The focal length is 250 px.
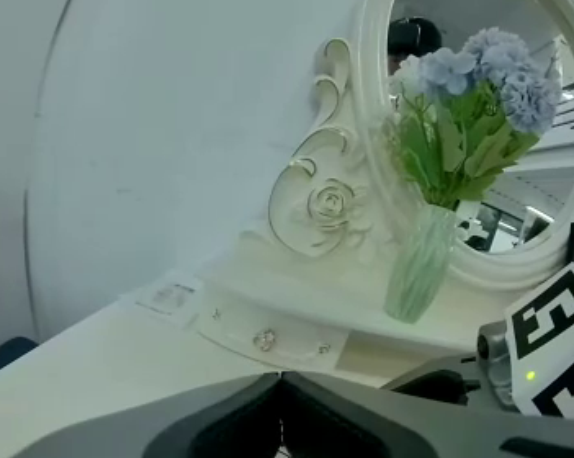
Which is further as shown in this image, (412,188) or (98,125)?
(98,125)

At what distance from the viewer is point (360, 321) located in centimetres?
22.9

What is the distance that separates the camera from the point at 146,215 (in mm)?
422

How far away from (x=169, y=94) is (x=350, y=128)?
31.7 cm

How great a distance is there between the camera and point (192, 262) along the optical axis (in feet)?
1.374

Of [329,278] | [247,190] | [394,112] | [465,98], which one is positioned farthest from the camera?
[247,190]

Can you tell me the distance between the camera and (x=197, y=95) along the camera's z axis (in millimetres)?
386

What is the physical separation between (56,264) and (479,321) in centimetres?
90.1

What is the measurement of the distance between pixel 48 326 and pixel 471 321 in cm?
101.2

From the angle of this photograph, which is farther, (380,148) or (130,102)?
(130,102)

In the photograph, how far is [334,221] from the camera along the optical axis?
1.083ft

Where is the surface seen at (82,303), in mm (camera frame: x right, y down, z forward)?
(-495, 170, 470)

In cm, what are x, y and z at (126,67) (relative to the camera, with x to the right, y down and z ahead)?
(-30.5, -32.5, 39.2)

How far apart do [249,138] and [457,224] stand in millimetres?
313

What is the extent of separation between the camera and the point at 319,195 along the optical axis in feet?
1.077

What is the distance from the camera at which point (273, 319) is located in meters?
0.242

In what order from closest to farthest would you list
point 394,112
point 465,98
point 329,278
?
point 465,98
point 394,112
point 329,278

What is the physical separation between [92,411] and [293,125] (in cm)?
42.1

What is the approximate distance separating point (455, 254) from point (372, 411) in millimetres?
330

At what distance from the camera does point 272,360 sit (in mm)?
248

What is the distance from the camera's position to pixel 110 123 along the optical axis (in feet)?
1.346

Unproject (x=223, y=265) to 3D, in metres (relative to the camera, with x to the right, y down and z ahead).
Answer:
(-0.078, 0.044, 0.292)

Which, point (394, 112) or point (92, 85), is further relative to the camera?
point (92, 85)
